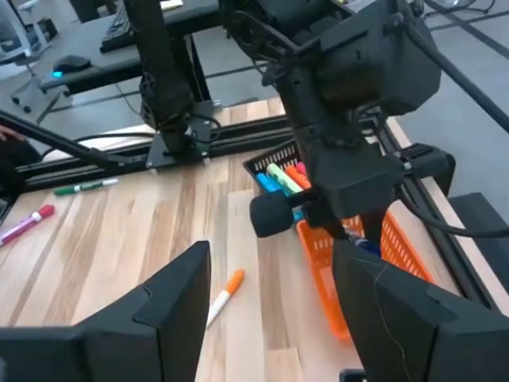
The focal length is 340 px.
Q: Does the red-capped white marker @ x=217, y=306 appear on the right-hand side relative to the gripper? True or false?
A: False.
Q: how much do i slide the jaws over and up or down so they're lined up on the orange basket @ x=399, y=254
[cm] Digits only. Count right and up as positive.
A: [17.5, -15.0]
